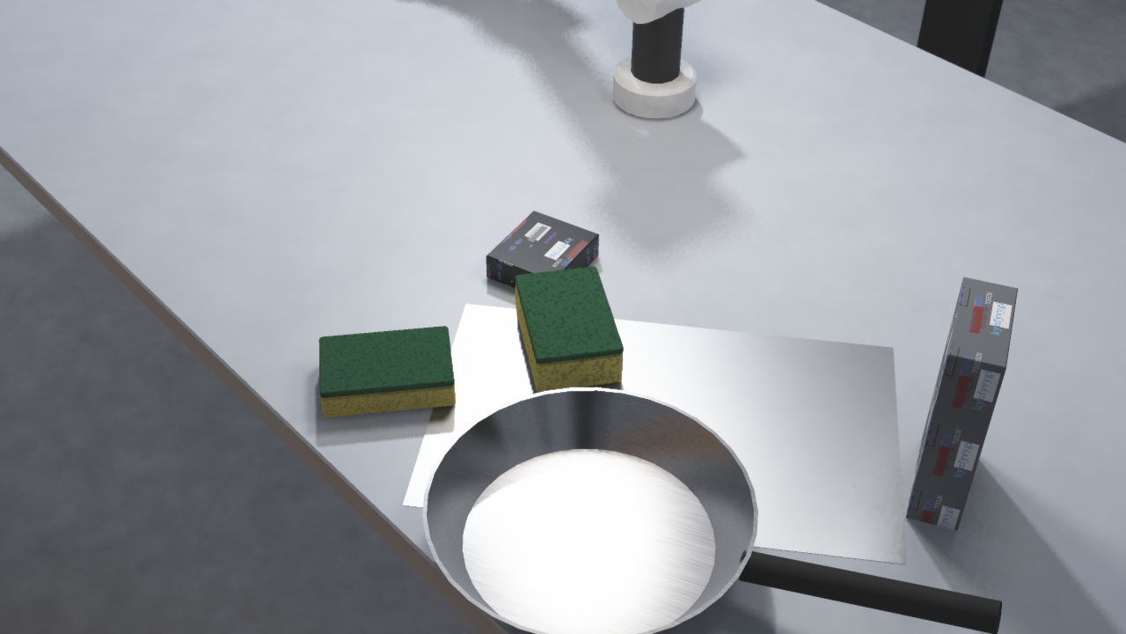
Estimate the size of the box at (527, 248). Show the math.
Physical size ≈ 10.1 cm
Endpoints: (486, 261), (587, 230)
Size in pixels = √((587 − 486)² + (261 − 230)²) = 106 px
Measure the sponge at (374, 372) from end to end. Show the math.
Physical size ≈ 10.8 cm
Endpoints: (319, 377), (452, 365)
Size in pixels = √((452 − 319)² + (377 − 365)²) = 134 px
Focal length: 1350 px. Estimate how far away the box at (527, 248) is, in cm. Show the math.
Depth = focal length × physical size / size in pixels = 1350 × 10.1 / 106 = 128.6 cm
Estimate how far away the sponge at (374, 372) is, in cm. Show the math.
Depth = focal length × physical size / size in pixels = 1350 × 10.8 / 134 = 108.8 cm
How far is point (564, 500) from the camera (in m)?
1.023
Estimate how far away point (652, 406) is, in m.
1.048
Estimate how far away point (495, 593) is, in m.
0.955
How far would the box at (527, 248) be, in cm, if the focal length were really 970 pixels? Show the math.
Depth = focal length × physical size / size in pixels = 970 × 10.1 / 106 = 92.4 cm
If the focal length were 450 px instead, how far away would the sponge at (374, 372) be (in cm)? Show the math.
Depth = focal length × physical size / size in pixels = 450 × 10.8 / 134 = 36.3 cm
